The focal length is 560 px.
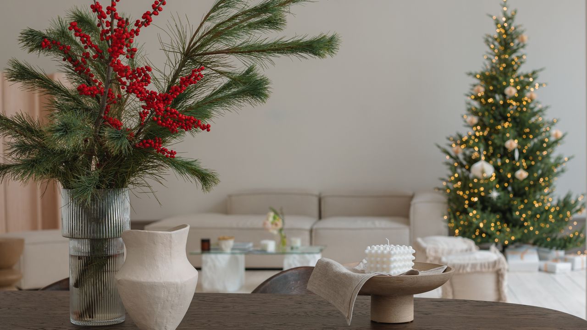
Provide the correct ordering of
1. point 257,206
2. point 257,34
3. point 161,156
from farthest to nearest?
1. point 257,206
2. point 257,34
3. point 161,156

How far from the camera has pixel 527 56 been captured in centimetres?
582

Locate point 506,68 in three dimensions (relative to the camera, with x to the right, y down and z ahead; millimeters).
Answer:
(1923, -873, 5055)

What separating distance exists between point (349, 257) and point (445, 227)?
906 millimetres

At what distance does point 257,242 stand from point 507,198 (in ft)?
7.36

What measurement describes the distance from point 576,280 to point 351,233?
189 centimetres

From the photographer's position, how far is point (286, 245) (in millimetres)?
4461

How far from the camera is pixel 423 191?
5.50 metres

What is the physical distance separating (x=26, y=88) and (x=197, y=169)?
0.41 meters

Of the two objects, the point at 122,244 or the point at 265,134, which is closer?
the point at 122,244

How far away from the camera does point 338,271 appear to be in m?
1.04

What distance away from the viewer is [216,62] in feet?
3.63

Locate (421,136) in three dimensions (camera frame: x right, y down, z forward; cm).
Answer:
(138, -31, 602)

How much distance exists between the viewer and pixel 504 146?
5.07 metres

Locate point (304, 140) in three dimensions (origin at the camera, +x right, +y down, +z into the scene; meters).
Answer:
(0.12, -0.27, 6.16)

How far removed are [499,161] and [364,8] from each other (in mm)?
2265

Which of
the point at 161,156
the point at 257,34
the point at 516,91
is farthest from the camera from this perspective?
the point at 516,91

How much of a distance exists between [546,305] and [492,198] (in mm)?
1314

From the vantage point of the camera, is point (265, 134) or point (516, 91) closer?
point (516, 91)

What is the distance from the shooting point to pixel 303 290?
5.17 feet

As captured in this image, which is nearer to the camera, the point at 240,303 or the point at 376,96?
the point at 240,303

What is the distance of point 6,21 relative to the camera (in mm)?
2496

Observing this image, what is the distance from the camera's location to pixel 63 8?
2949mm
